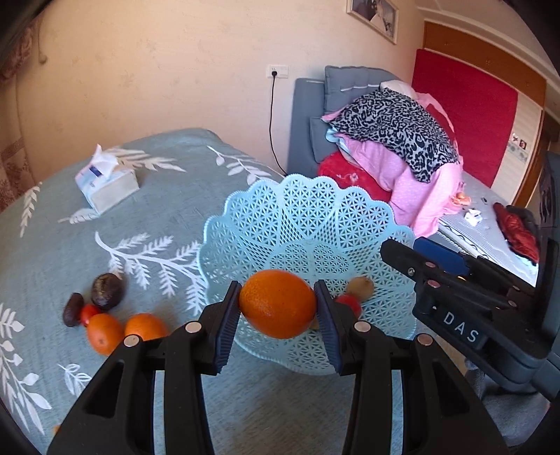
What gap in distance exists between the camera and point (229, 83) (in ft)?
3.31

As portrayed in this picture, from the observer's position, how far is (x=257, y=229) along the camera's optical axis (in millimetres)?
243

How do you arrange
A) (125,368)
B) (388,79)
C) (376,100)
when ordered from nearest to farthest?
(125,368) < (376,100) < (388,79)

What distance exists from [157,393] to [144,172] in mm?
377

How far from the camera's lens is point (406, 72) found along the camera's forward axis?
6.784 feet

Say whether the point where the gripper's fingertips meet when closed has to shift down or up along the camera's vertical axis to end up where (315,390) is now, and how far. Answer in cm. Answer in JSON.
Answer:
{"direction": "down", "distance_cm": 9.7}

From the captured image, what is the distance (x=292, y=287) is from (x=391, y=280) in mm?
150

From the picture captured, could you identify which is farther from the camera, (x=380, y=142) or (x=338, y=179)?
(x=338, y=179)

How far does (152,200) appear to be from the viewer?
0.30m

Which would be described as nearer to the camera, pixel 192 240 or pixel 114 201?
pixel 192 240

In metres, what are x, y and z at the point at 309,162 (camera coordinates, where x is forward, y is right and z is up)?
(1.504, 0.235, 0.503)

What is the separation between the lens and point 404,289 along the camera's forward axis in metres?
0.18

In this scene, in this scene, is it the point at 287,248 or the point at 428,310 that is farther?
the point at 287,248

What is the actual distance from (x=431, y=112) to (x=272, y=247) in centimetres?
217.3

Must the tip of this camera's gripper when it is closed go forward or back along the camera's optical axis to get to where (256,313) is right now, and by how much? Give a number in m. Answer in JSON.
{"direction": "back", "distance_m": 0.032}

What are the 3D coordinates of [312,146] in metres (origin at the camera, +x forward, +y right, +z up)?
(1.423, 0.245, 0.596)

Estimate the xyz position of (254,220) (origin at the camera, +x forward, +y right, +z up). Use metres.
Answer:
(0.243, -0.026, 0.012)

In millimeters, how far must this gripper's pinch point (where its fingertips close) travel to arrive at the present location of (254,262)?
100

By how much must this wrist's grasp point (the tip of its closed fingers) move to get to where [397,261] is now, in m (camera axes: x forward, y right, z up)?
(0.001, 0.083, 0.014)

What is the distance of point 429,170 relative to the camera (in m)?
0.88

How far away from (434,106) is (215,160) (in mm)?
2298

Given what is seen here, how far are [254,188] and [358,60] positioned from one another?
6.966 ft

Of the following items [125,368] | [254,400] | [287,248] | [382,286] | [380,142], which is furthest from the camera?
[380,142]

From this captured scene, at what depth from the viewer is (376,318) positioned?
6.95 inches

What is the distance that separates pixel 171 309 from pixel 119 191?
230 millimetres

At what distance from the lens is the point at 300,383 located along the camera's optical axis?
146 mm

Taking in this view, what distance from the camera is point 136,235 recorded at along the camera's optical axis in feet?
0.80
